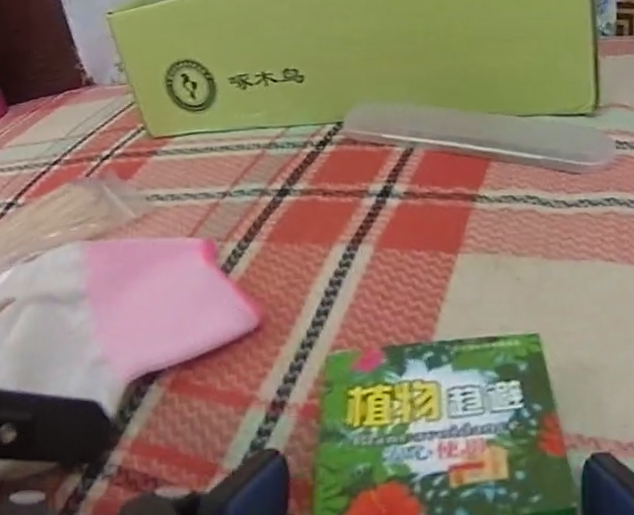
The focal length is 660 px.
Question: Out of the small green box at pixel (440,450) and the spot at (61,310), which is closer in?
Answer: the small green box at pixel (440,450)

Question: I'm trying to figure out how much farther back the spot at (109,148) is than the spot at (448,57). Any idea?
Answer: roughly 10.7 cm

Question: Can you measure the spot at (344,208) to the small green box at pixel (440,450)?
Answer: roughly 16.9 cm

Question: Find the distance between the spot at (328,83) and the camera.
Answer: roughly 35.5 cm

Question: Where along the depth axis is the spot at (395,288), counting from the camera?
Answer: roughly 23.7 cm

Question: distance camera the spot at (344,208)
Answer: roughly 29.1 cm

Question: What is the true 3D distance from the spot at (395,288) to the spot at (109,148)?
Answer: roughly 26.8 cm

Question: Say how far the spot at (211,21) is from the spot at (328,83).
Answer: roughly 7.6 cm

